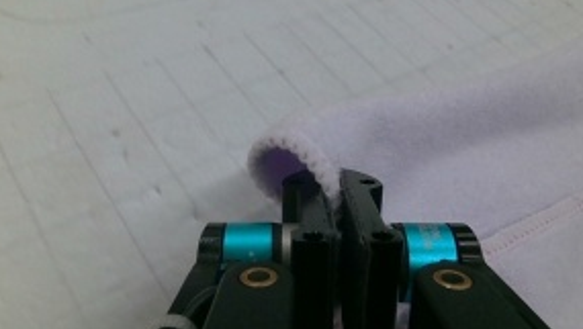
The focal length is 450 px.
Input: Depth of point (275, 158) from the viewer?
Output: Looks like 11.6 centimetres.
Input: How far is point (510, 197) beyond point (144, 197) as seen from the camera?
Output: 3.6 centimetres.
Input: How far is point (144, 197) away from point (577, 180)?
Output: My estimate is 16.6 centimetres.
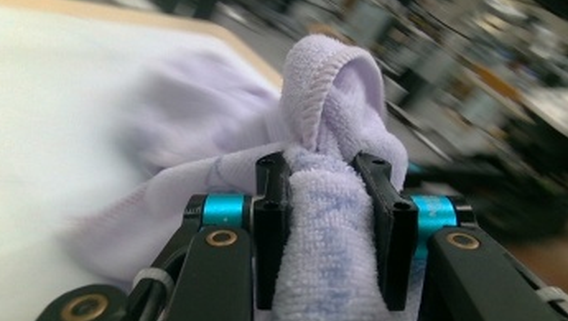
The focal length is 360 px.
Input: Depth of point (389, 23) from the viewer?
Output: Looks like 326.0 centimetres.
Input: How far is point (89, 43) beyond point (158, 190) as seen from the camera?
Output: 14.3 centimetres.
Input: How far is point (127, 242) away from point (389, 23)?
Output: My estimate is 350.8 centimetres.
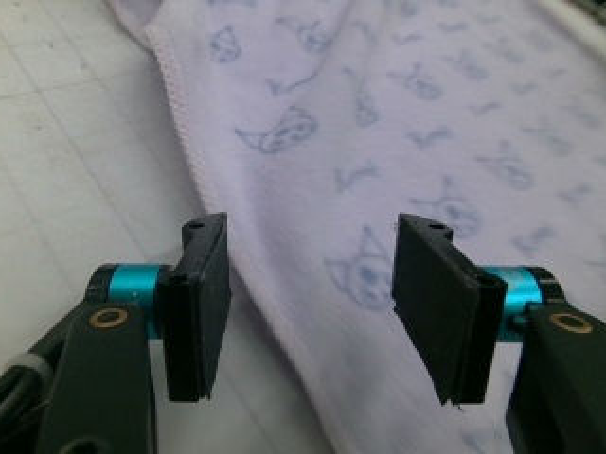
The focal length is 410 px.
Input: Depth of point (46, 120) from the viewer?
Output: Looks like 12.1 centimetres.
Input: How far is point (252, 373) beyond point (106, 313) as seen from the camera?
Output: 3.7 centimetres.
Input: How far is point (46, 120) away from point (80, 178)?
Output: My estimate is 2.5 centimetres.
